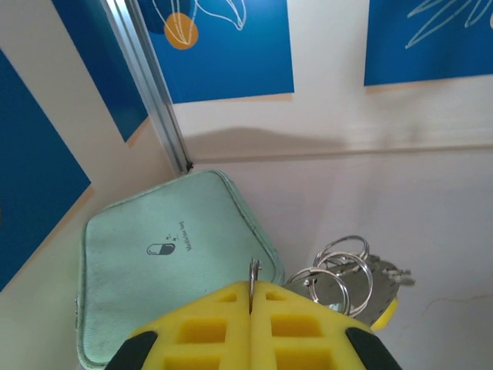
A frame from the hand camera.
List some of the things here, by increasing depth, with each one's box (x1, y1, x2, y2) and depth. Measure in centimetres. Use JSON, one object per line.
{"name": "blue poster", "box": [0, 50, 90, 291], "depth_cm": 36.6}
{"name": "mint green zipper case", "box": [77, 171, 283, 369], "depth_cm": 37.9}
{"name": "blue poster", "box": [52, 0, 148, 141], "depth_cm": 43.9}
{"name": "blue poster", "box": [364, 0, 493, 86], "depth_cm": 47.7}
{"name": "blue poster", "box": [139, 0, 294, 103], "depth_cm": 54.3}

